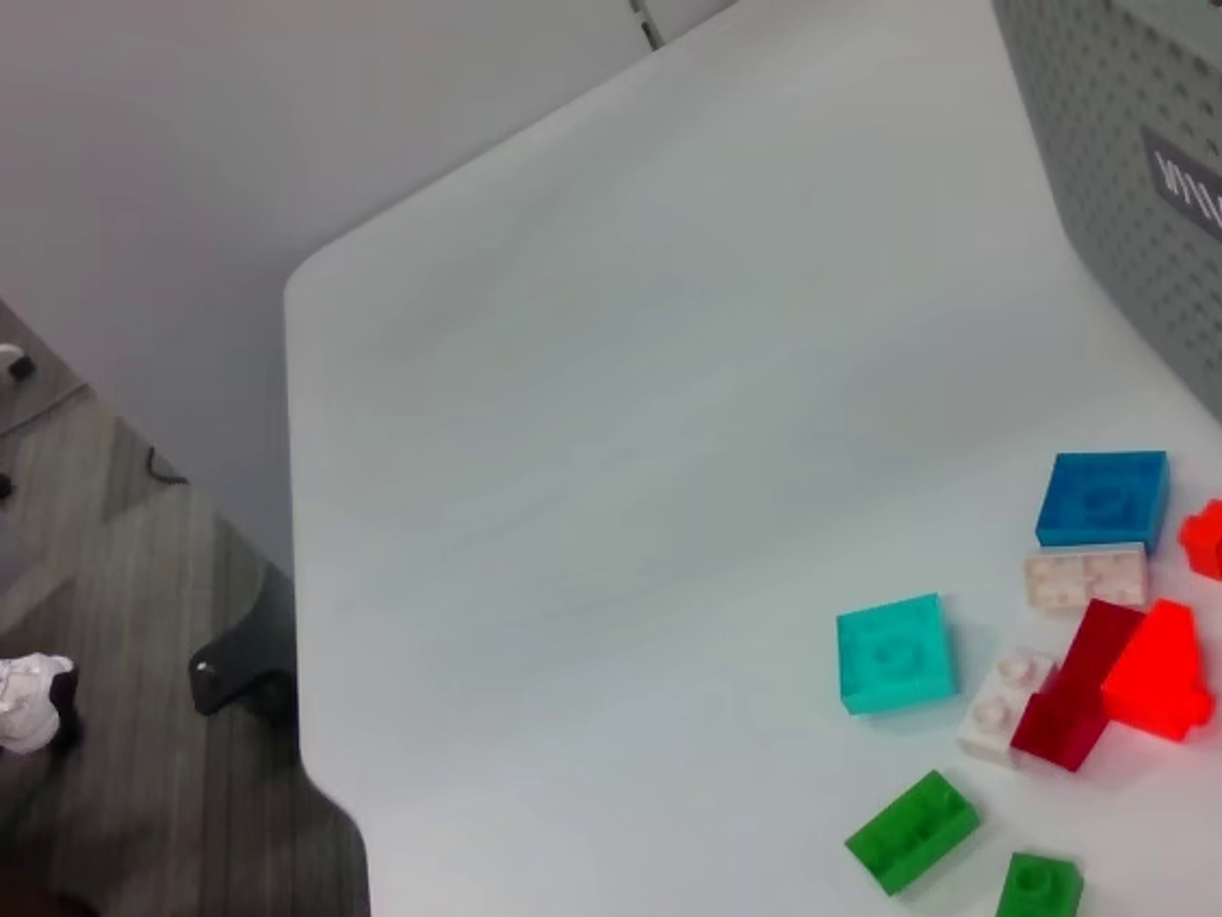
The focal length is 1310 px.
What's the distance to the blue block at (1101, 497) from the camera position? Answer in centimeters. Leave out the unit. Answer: 38.5
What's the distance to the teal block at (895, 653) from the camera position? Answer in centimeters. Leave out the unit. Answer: 38.4
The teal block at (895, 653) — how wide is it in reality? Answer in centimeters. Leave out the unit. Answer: 3.4
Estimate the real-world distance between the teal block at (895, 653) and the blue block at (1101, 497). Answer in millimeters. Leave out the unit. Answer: 75
